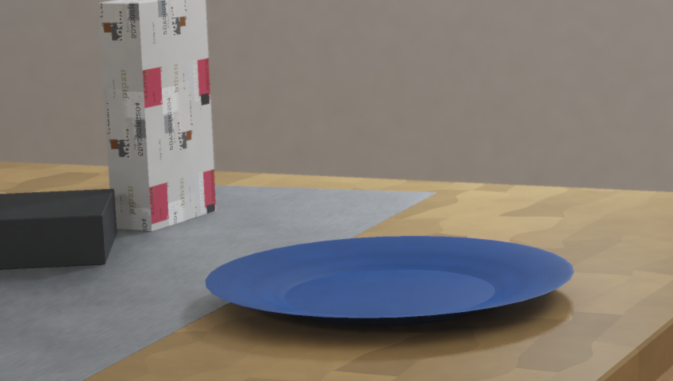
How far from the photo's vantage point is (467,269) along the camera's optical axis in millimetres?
1189

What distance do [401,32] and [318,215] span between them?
3.257m

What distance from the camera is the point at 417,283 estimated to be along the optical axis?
1.162 meters

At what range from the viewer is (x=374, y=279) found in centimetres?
118.1

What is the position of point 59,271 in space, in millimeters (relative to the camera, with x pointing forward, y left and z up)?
(1260, 199, -58)

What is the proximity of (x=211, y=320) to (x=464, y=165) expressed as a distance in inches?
140.89

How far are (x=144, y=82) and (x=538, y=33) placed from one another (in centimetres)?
322.5

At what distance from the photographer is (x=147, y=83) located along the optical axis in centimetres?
137.7

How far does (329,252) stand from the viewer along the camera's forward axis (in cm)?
122.7

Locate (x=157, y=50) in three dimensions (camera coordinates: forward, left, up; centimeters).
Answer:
(138.6, 14.1, 11.1)

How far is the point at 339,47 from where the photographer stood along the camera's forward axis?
15.532 ft

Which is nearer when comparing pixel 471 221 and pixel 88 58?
pixel 471 221

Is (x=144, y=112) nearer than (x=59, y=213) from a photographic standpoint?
No

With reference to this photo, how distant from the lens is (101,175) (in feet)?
5.530

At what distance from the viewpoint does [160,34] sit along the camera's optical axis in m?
1.389

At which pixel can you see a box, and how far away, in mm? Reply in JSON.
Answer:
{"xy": [157, 111], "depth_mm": 1391}

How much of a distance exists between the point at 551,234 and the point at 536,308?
0.231 metres
